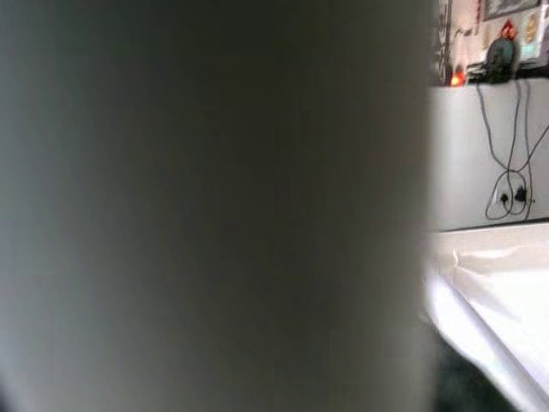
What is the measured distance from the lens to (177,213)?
69 millimetres

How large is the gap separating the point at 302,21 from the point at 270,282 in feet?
0.210

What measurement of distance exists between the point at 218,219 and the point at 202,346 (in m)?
0.036

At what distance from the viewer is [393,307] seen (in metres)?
0.064

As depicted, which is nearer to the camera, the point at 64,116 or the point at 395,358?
the point at 64,116

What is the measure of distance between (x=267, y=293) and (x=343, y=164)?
2.22 inches

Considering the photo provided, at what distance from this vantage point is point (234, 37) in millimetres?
43

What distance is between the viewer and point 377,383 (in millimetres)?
64

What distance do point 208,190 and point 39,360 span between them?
0.198ft

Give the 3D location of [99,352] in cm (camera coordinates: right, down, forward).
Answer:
(-3.9, 3.4, 7.8)

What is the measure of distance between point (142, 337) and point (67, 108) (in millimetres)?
55

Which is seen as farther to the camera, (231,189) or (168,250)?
(168,250)

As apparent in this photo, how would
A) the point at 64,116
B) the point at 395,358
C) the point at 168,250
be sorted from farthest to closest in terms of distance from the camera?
the point at 168,250, the point at 395,358, the point at 64,116

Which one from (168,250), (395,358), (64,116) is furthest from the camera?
(168,250)

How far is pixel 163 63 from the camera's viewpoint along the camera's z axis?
1.70 inches

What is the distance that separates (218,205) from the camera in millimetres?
65

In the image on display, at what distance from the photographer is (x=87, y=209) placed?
0.068m

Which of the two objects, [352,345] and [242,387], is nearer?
[352,345]

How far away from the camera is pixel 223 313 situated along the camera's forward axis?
9.2 centimetres

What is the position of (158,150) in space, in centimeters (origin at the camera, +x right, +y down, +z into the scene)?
(-2.0, -0.9, 6.0)

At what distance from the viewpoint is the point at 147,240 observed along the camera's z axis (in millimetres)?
80

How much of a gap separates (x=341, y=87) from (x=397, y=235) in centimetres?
2.9

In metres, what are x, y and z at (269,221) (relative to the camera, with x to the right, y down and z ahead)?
(-0.001, 0.004, 0.067)
